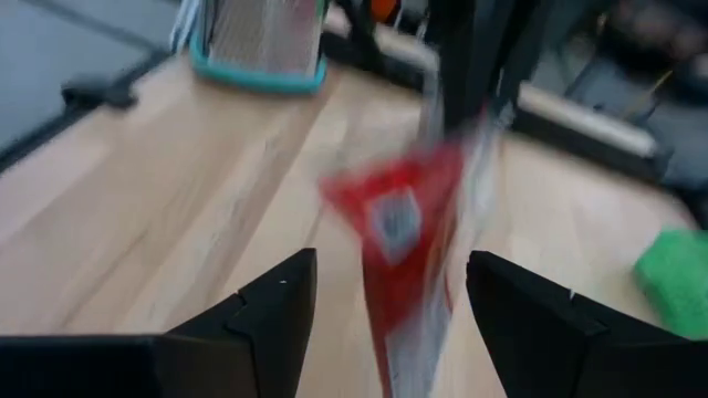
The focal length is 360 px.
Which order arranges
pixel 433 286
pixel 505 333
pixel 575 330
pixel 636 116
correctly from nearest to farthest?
pixel 575 330 < pixel 505 333 < pixel 433 286 < pixel 636 116

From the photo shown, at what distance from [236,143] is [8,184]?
172 mm

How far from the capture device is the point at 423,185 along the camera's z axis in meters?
0.105

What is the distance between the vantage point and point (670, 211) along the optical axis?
0.502 m

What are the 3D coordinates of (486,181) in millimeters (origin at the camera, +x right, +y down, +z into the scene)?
(155, -24, 425)

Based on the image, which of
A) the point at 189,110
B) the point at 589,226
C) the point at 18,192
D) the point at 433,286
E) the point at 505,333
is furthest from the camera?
the point at 589,226

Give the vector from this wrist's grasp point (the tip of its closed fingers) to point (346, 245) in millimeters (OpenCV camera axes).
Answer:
(-18, 19, 200)

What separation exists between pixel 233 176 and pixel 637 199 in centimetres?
53.6

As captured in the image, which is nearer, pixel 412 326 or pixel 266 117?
pixel 412 326

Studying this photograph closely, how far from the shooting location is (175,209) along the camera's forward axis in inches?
11.23

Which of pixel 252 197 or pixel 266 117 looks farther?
pixel 266 117

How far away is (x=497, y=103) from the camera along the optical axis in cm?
12.3

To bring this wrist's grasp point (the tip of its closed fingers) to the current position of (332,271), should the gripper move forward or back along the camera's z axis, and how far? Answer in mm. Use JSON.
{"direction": "forward", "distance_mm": 179}

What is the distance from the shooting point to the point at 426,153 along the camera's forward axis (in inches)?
4.48

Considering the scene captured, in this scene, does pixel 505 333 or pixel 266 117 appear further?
pixel 266 117

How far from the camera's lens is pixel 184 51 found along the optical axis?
16.98 inches

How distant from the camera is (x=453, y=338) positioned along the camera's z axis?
278 mm

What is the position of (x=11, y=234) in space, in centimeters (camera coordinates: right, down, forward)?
(-23.0, 2.2, 23.7)

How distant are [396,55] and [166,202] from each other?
0.405m

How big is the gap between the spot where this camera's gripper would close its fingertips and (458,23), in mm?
86

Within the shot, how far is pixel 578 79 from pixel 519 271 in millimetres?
2692

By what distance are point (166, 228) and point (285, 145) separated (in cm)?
14.6

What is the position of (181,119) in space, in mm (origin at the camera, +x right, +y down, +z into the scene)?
(-172, -82, 354)

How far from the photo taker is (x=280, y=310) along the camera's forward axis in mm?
72

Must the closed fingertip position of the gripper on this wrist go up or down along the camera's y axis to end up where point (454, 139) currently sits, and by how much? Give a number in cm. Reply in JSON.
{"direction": "up", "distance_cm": 3.9}

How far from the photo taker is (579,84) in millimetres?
2259

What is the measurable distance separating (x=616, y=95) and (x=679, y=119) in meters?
0.491
